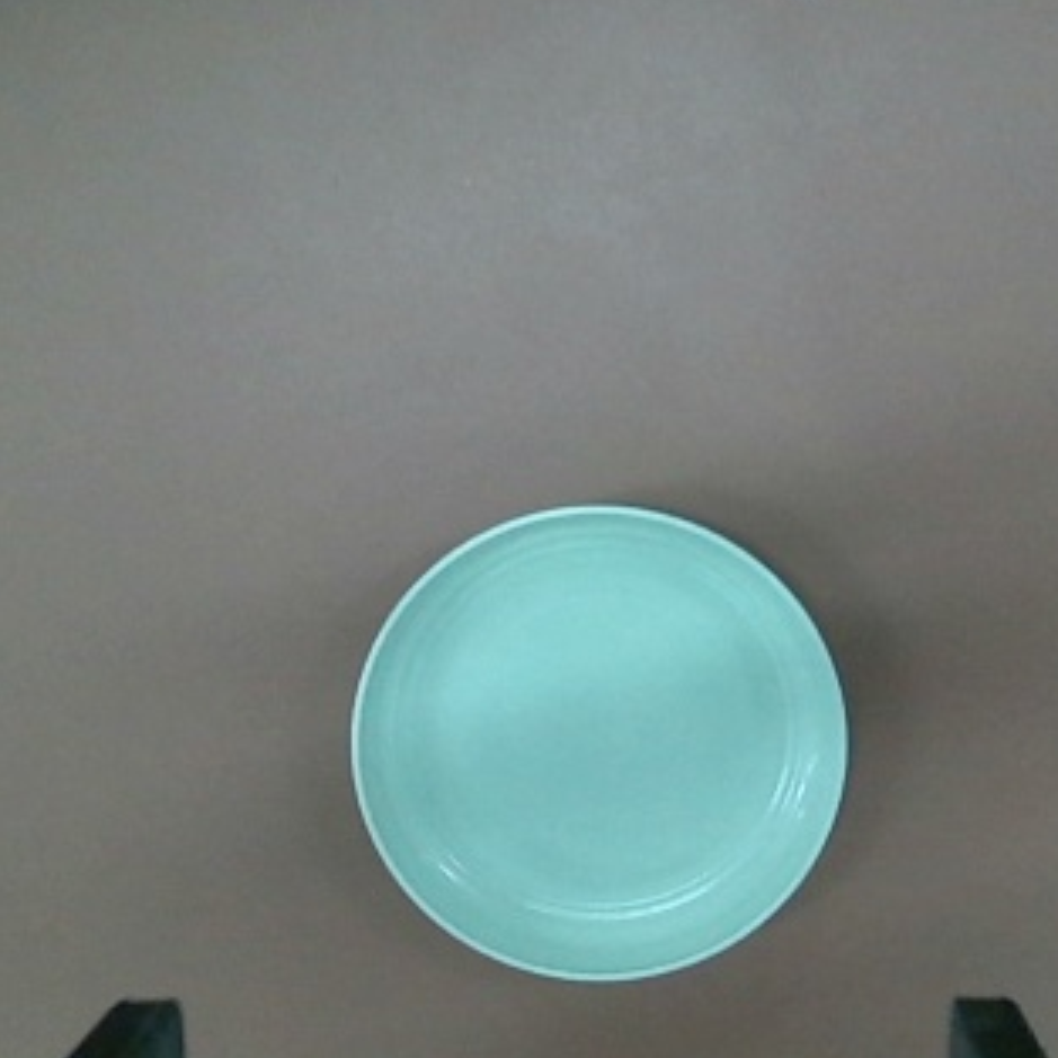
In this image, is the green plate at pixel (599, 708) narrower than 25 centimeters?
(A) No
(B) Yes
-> B
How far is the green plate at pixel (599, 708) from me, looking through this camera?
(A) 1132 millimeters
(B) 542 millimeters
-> B
